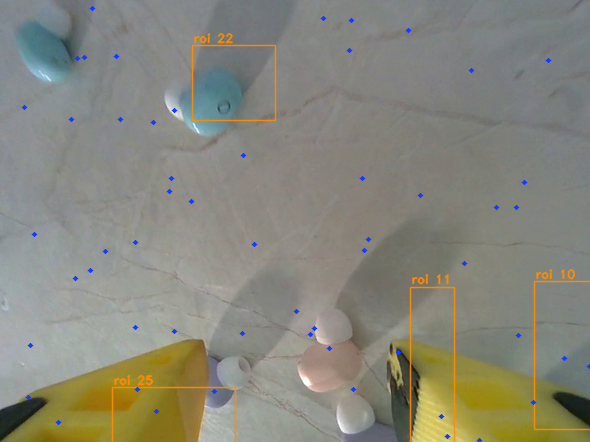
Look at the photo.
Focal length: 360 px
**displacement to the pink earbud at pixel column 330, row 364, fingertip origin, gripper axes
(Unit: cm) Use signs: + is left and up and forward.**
(-1.2, -2.3, 1.9)

